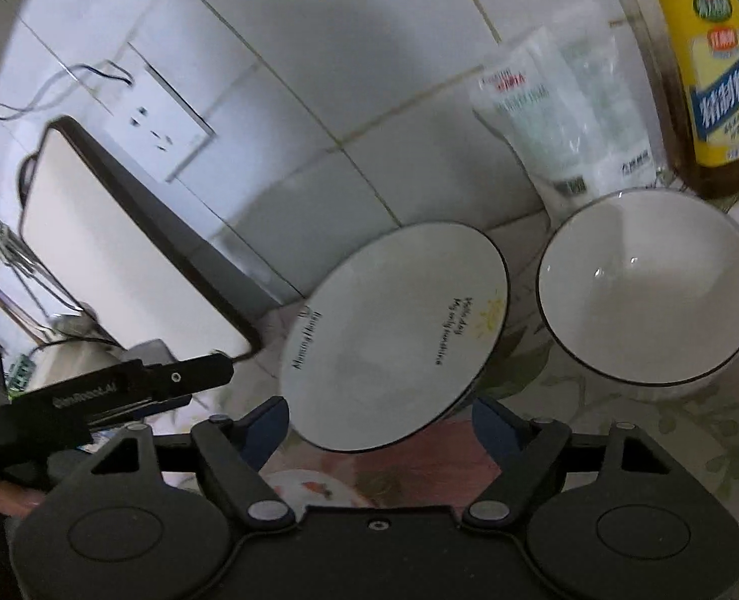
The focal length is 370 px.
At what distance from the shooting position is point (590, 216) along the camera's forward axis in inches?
7.14

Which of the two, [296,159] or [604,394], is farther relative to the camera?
[296,159]

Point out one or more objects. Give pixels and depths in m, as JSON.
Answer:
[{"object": "bowl", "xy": [650, 287], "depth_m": 0.169}, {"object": "plate", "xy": [393, 342], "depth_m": 0.302}]

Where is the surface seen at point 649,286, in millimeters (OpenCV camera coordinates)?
(158, -10, 169)

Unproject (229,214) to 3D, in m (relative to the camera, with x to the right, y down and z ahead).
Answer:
(-0.142, -0.088, 0.356)

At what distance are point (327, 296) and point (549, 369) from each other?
0.214m

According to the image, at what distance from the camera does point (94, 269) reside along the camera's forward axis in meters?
0.391

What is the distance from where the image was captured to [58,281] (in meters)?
0.434

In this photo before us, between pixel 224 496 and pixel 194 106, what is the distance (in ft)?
1.031

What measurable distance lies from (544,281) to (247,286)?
34.5 cm

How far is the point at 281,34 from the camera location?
21.9 centimetres

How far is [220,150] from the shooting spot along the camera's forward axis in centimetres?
30.0

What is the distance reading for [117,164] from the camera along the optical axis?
0.307 metres

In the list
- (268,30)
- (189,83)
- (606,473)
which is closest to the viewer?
(606,473)

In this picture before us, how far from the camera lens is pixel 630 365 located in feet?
0.504

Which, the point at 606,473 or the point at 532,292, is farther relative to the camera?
the point at 532,292

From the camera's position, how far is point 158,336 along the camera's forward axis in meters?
0.453

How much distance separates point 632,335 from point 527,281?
0.097 metres
